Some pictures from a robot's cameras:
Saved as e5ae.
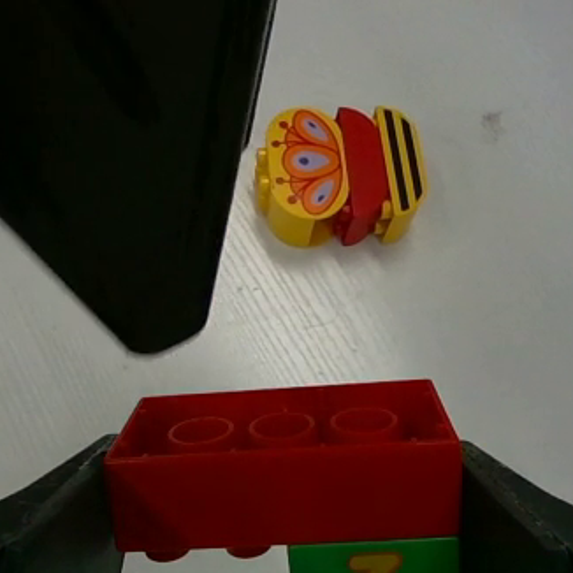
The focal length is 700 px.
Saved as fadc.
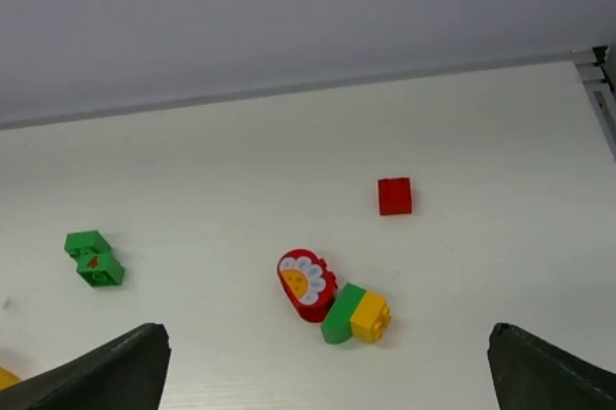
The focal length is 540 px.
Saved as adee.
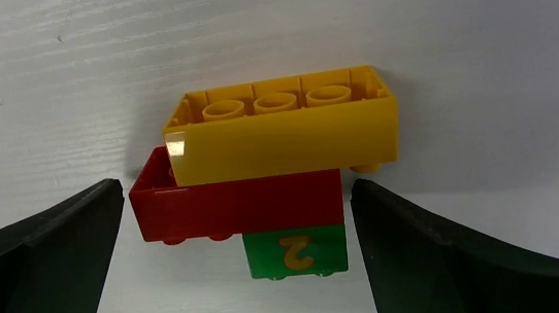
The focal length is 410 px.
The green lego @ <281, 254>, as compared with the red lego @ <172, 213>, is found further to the right in the image.
